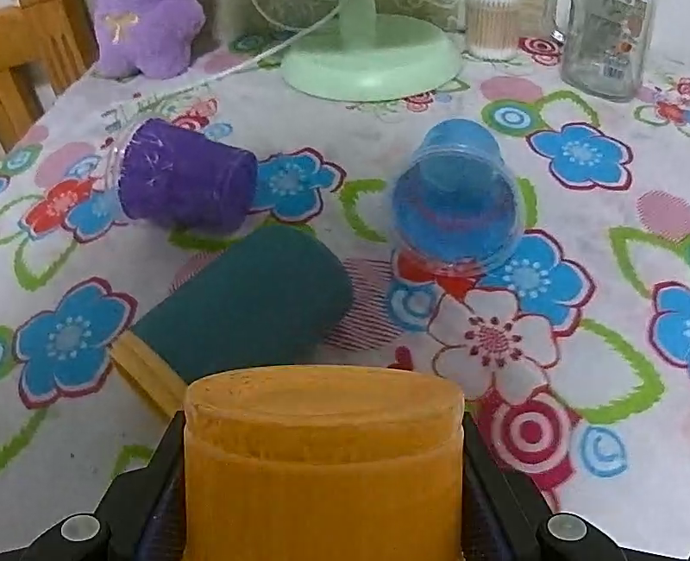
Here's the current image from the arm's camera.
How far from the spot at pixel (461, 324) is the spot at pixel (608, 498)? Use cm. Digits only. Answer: 11.8
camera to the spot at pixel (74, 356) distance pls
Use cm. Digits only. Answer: 28.1
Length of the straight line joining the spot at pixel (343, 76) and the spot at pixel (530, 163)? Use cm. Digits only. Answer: 18.3
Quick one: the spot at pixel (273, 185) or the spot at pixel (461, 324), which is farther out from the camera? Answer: spot at pixel (273, 185)
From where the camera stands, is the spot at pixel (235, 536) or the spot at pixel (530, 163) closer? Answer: spot at pixel (235, 536)
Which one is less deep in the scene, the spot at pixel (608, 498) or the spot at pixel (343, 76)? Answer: spot at pixel (608, 498)
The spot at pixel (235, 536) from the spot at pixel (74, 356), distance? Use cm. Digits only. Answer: 24.8
